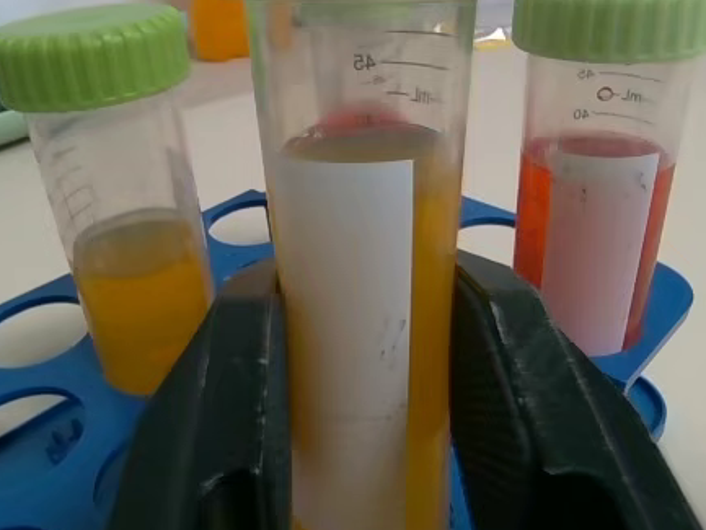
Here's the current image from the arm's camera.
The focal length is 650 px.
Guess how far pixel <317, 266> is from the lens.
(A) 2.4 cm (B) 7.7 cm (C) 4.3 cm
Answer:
(B)
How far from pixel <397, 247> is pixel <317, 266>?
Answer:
1.0 cm
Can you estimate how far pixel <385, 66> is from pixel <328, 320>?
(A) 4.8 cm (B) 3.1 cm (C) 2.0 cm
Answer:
(B)
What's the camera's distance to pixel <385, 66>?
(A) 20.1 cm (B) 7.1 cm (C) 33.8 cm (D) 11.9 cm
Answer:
(B)
